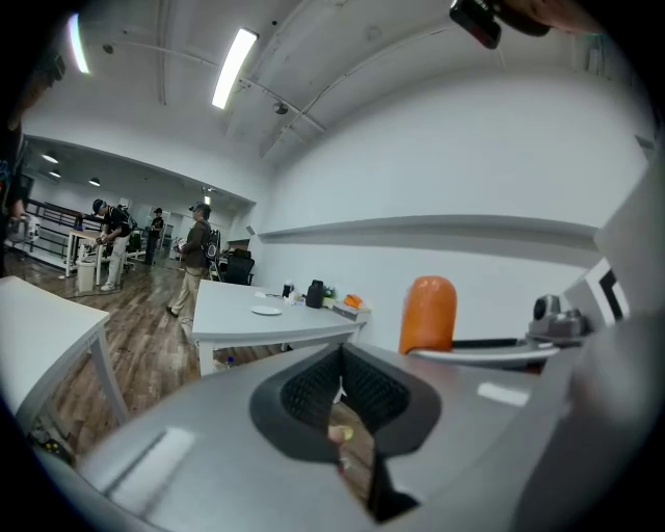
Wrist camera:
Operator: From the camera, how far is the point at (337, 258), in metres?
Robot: 1.436 m or so.
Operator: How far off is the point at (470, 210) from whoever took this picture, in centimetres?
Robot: Close to 63.8 cm.
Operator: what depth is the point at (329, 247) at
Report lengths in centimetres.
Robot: The point at (329, 247) sits about 153.4 cm away.
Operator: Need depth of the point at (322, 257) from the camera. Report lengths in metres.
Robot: It's about 1.578 m away.
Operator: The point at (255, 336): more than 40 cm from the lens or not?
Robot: yes
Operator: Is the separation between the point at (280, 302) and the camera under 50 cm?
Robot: no
